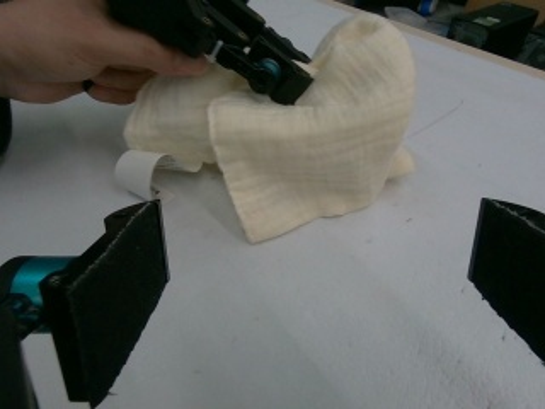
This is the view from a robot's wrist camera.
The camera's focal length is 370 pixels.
Guess how far the surface at (188,382) is from the lens. In centimeters, please. Leave out the unit.
15.8
From the camera, how far is the surface at (450,287)? In centimeters, please. Leave out the unit.
19.2
How far apart are the surface at (372,321) and the surface at (254,115) in real space, point to point? In centimeters, please. Leave out the unit.
12.4
how far away is the surface at (254,115) from the camera in this shot
In centimeters, please. Leave out the unit.
20.5
Determine the additional camera distance of the surface at (281,96) over the surface at (372,321). In centimeters, please. Leave out the unit.
3.5
I'm checking: the surface at (486,164) further than 50 centimeters from the camera? Return a boolean.
False
Give me the range from the camera to the surface at (97,91). In centimeters, please. Leave out the unit.
24.5
